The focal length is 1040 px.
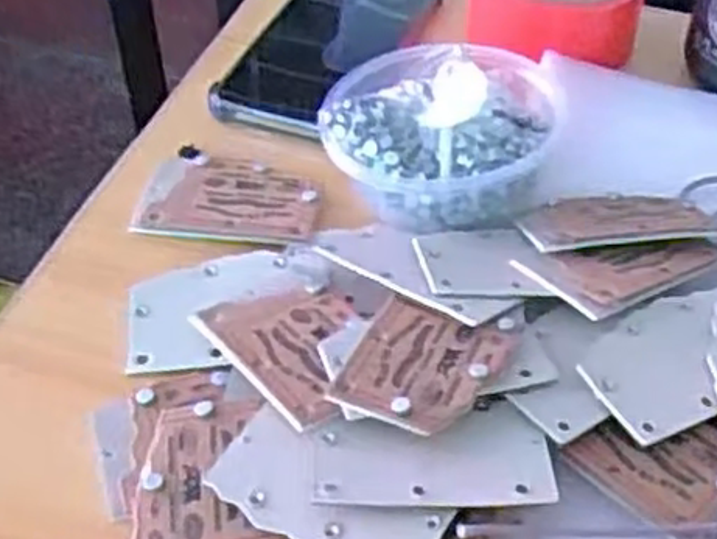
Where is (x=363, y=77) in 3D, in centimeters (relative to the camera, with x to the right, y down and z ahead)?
(0.2, -9.2, 49.7)

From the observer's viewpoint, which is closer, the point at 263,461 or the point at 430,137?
the point at 263,461

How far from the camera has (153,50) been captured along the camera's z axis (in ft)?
3.43

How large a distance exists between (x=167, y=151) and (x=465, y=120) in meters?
0.16

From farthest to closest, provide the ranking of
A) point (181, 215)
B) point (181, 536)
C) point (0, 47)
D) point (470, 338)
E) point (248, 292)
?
point (0, 47), point (181, 215), point (248, 292), point (470, 338), point (181, 536)

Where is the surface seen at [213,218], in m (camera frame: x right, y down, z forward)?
(-0.067, -0.023, 0.489)

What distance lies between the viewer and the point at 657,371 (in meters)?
0.39

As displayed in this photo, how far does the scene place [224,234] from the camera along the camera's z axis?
482mm

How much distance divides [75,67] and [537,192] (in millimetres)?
1630

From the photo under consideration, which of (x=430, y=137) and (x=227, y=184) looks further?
(x=227, y=184)

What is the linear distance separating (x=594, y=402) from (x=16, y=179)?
66.06 inches

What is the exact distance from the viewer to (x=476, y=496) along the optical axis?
358mm

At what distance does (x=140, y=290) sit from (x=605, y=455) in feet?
0.69

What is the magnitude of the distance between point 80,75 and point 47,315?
1.60 meters

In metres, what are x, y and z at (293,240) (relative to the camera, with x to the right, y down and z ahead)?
(-0.029, -0.013, 0.473)

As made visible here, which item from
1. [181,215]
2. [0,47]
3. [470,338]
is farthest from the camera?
[0,47]

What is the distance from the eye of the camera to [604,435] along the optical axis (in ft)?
1.25

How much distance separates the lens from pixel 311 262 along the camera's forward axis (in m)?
0.46

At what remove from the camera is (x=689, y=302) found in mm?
423

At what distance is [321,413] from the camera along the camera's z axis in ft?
1.25

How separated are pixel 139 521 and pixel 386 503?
0.290 feet

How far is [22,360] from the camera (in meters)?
0.43

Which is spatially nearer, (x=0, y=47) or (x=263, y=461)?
(x=263, y=461)
